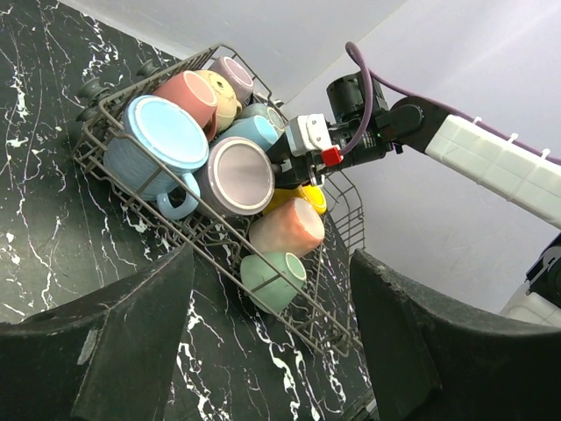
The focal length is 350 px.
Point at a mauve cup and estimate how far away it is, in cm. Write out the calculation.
Position in the image: (238, 175)
Opposite edges: (233, 137), (237, 215)
Size in the image = sqrt((237 - 233)**2 + (215 - 137)**2) = 78 px
Real size ~ 10.4 cm
Depth = focal length * real size / size in the image = 350 * 10.4 / 78 = 46.7 cm
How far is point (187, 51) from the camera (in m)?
0.709
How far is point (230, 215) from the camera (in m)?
0.443
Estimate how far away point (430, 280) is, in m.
0.736
